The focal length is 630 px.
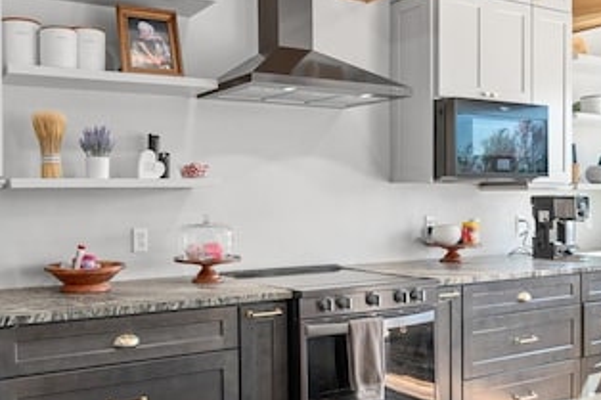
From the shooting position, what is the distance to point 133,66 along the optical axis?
2.76 m

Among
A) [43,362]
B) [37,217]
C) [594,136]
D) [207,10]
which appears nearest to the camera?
[43,362]

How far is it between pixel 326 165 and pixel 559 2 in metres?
1.85

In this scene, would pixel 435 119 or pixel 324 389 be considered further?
pixel 435 119

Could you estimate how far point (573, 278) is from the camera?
3827 millimetres

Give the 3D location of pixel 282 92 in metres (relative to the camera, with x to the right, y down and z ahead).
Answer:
(-0.10, -0.53, 3.13)

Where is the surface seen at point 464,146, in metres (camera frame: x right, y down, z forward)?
(0.87, -0.30, 3.69)

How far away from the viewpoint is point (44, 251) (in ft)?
8.76

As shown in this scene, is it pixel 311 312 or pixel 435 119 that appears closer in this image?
pixel 311 312

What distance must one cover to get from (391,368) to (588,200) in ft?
9.15

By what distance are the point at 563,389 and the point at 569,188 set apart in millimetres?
1421

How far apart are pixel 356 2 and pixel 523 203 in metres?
1.85

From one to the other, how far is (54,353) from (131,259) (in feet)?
2.91

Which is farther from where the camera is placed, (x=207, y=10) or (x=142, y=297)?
(x=207, y=10)

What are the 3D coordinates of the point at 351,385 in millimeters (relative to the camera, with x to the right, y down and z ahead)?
(202, 802, 2794)

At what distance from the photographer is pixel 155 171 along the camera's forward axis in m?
2.88

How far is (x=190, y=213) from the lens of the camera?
3.12m

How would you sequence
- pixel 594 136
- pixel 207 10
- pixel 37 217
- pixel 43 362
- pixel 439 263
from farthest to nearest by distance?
1. pixel 594 136
2. pixel 439 263
3. pixel 207 10
4. pixel 37 217
5. pixel 43 362

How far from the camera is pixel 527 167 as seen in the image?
4.03 meters

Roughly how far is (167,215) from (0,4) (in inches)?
49.0

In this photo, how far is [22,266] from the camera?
2609mm

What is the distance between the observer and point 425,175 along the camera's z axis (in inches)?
147

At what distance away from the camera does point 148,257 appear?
9.78 ft
